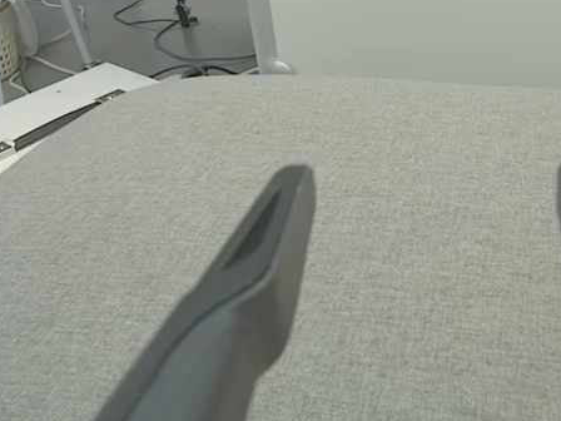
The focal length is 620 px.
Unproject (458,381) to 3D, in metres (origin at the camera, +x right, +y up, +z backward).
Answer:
(0.062, -0.059, -0.210)

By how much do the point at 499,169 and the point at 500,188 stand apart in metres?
0.016

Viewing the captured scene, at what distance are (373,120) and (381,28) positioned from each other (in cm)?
30.1

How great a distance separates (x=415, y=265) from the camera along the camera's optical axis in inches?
10.02

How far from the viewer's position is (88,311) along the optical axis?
27.4cm

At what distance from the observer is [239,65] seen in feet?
4.024

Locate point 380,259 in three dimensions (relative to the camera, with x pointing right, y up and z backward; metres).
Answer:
(0.043, -0.021, -0.261)

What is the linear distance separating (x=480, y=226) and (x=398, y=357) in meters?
0.078

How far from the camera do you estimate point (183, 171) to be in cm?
34.6

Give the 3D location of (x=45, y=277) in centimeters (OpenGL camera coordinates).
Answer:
(-10.0, -2.8, -29.8)

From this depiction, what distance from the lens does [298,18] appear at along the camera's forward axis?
0.657m

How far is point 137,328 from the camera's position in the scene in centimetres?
25.9

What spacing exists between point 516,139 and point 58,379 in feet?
0.791

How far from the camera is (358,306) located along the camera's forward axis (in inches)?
9.59

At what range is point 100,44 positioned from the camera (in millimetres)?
1370

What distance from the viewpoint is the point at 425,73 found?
2.070ft

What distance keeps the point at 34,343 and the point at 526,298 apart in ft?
0.630
